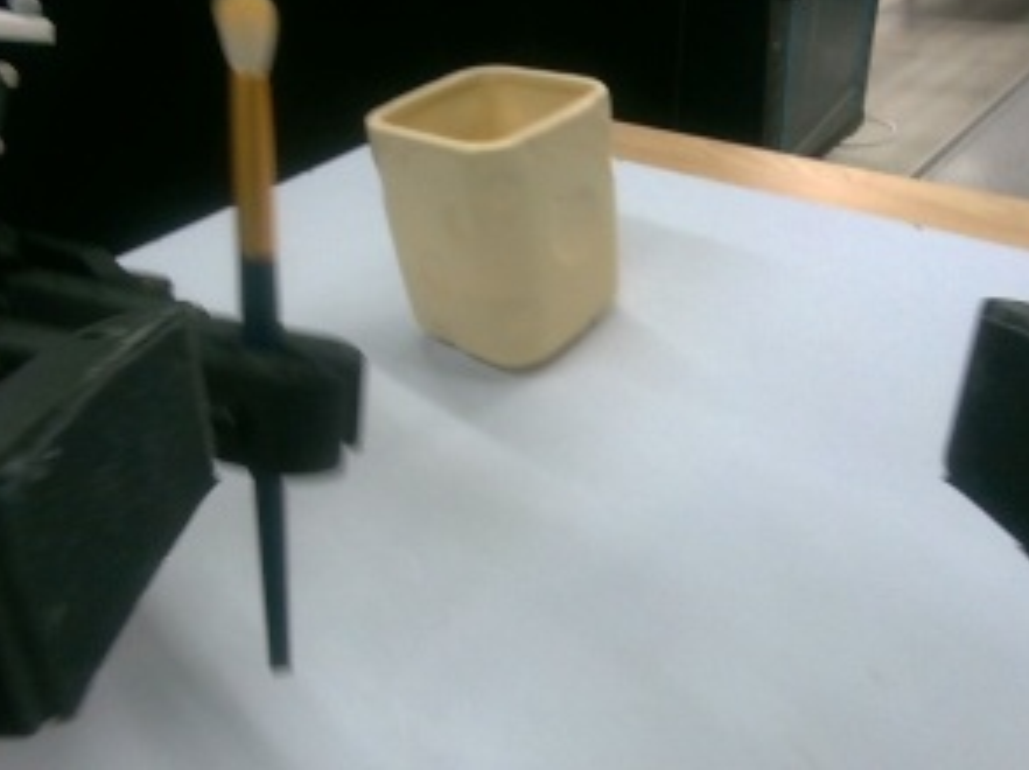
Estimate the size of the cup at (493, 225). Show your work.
Actual size ≈ 14.0 cm
Opposite edges: (485, 67), (500, 364)
Apparent size = √((500 − 485)² + (364 − 67)²) = 297 px
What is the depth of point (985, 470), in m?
0.085
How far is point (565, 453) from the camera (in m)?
0.306
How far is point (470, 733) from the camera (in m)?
0.218
